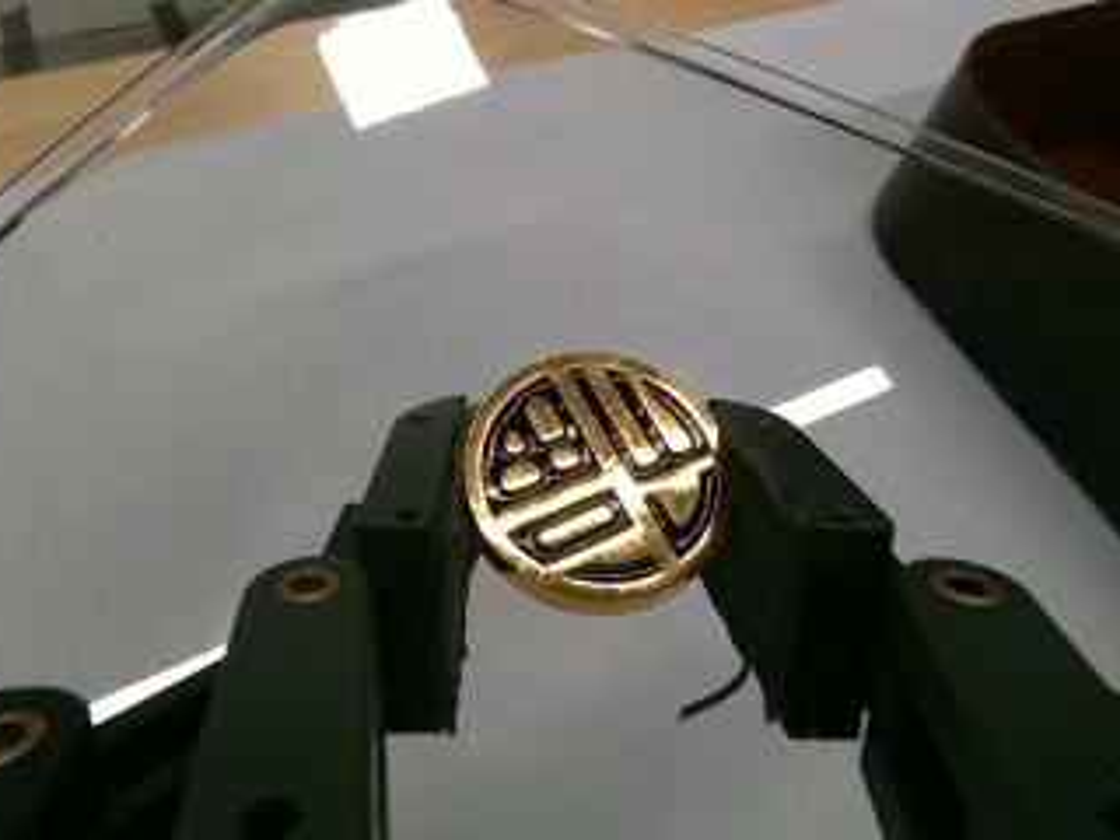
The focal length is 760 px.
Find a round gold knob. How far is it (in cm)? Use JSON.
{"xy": [589, 467], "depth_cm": 9.3}
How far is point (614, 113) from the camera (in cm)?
30.8
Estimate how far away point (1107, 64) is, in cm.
28.2
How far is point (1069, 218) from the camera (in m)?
0.209
